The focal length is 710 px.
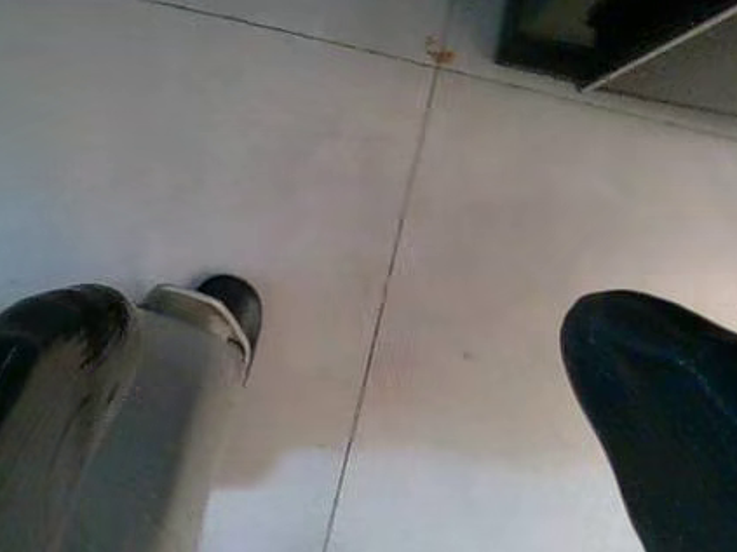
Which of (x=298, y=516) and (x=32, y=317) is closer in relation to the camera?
(x=32, y=317)

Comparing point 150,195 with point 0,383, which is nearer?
point 0,383

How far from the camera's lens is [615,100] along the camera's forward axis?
62.9cm

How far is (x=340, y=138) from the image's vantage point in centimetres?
61.6

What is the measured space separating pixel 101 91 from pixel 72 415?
581 millimetres

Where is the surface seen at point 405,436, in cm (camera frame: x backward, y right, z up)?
(-64.7, 3.2, -14.4)

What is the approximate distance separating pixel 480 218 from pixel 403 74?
144 millimetres

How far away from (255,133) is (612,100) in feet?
1.029

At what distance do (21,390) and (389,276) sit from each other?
56.6 centimetres

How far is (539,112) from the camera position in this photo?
2.051 ft

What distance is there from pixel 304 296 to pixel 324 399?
0.311ft

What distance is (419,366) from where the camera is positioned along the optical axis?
64.1 cm

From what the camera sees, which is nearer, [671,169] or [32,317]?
[32,317]

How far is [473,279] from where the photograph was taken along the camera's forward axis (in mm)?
634

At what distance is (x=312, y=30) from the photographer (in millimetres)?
605

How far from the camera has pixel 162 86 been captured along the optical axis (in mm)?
599

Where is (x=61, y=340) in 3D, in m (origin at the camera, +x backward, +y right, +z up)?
(-0.075, -0.034, -0.007)

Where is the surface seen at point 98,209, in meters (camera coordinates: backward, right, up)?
(-0.604, -0.239, 0.058)

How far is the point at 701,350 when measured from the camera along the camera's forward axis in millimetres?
78

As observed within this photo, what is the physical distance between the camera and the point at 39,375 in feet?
0.228
